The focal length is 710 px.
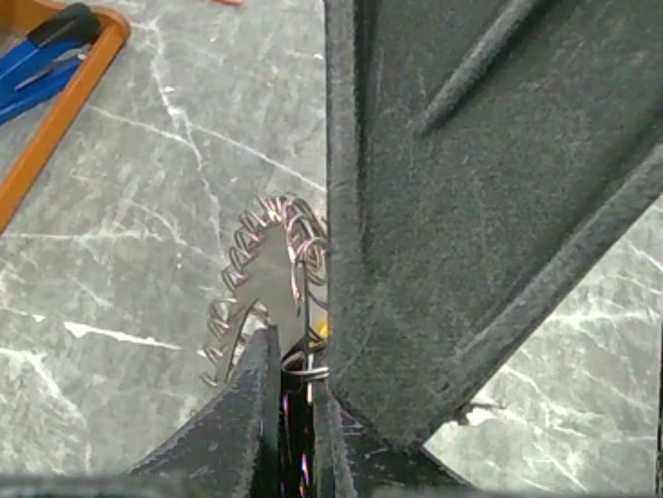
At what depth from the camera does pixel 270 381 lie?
11.5 centimetres

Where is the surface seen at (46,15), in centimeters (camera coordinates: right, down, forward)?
(-29.1, -23.8, 71.8)

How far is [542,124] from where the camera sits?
0.079 meters

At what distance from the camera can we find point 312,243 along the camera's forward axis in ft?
0.538

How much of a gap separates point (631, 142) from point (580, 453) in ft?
1.386

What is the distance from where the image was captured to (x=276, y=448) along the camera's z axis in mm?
95

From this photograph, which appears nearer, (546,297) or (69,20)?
(546,297)

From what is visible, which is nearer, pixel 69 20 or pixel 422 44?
pixel 422 44

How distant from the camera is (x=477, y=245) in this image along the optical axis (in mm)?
80

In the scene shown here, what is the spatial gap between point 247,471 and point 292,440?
34 mm

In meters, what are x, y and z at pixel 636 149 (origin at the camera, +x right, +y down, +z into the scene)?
(0.032, -0.010, 0.075)

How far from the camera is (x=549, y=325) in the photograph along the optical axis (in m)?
0.507

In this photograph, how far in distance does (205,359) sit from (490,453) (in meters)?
0.210

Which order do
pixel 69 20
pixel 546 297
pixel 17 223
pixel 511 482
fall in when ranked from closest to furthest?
1. pixel 546 297
2. pixel 511 482
3. pixel 17 223
4. pixel 69 20

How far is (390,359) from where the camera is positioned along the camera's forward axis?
0.271 feet

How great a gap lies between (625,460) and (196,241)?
0.353m

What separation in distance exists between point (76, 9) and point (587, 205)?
69.8 centimetres

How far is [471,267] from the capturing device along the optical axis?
0.263 feet

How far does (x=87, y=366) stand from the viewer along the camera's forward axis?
0.523m

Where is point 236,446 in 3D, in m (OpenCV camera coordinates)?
(-0.012, 0.025, 0.089)

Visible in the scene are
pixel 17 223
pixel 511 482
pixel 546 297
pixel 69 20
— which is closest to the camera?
pixel 546 297

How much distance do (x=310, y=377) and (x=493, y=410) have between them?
0.378m
